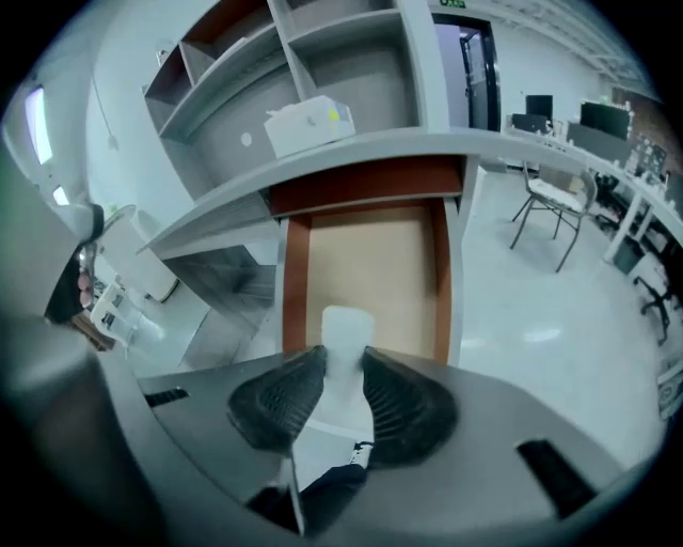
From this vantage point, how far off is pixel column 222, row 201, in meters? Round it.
0.12

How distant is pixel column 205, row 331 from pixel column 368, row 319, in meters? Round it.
0.86

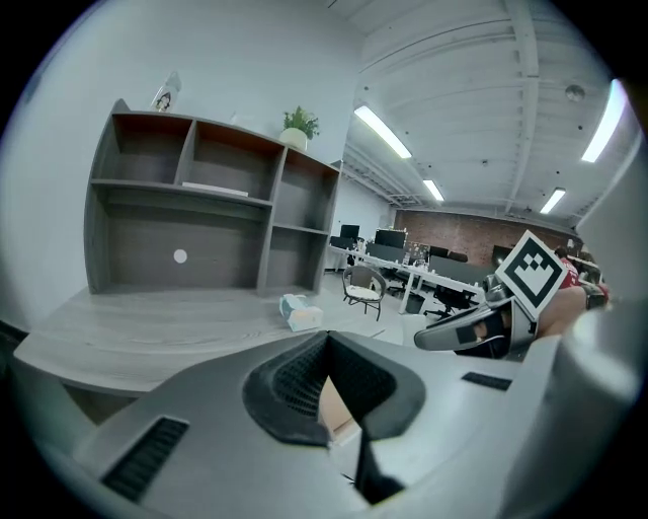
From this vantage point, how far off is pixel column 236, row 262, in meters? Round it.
0.55

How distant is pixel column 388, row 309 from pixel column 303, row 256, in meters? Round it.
2.16

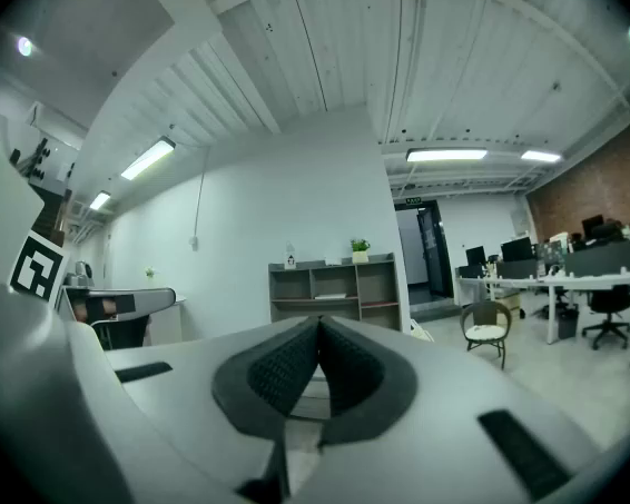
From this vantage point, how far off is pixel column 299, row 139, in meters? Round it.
1.41

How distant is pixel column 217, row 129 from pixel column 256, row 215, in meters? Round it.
1.28

